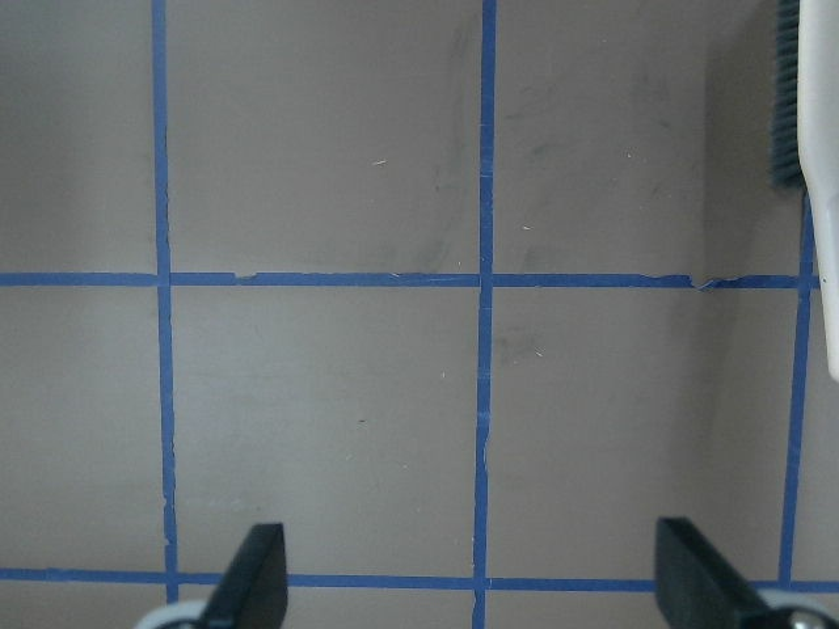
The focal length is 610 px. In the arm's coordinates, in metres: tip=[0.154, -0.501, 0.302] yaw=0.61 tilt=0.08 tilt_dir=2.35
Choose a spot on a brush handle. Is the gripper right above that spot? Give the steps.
Brush handle: at (819, 177)
Where the gripper would land: (447, 383)
Gap right in the image ≈ 0.242 m
Gap up in the image ≈ 0.137 m
Image right, in the arm's axes = (cos(yaw), sin(yaw)) = (cos(0.61), sin(0.61)) = (0.820, 0.573)
Image up, in the arm's axes = (-sin(yaw), cos(yaw)) = (-0.573, 0.820)
Move = gap right * image right + gap up * image up = 0.242 * (0.820, 0.573) + 0.137 * (-0.573, 0.820) = (0.120, 0.251) m
New position = tip + move = (0.154, -0.501) + (0.120, 0.251) = (0.274, -0.250) m
Length of the move = sqrt(0.120^2 + 0.251^2) = 0.278 m
Lined up (within 0.02 m)? 0.278 >= 0.02, so no
